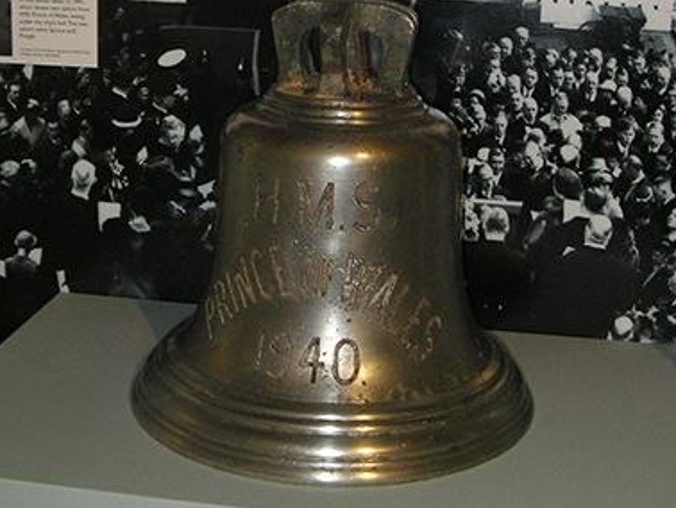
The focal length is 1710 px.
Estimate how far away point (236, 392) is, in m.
1.764
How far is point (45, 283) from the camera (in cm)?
219.1
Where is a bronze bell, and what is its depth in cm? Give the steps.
Location: (337, 279)
Opposite edges: (329, 483), (347, 0)
Apparent size = √((347 - 329)² + (483 - 0)²) = 483 px
Real size ≈ 50.0 cm
Distance from the camera = focal length · real size / apparent size = 1710 · 50.0 / 483 = 177.0 cm
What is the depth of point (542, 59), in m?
2.021
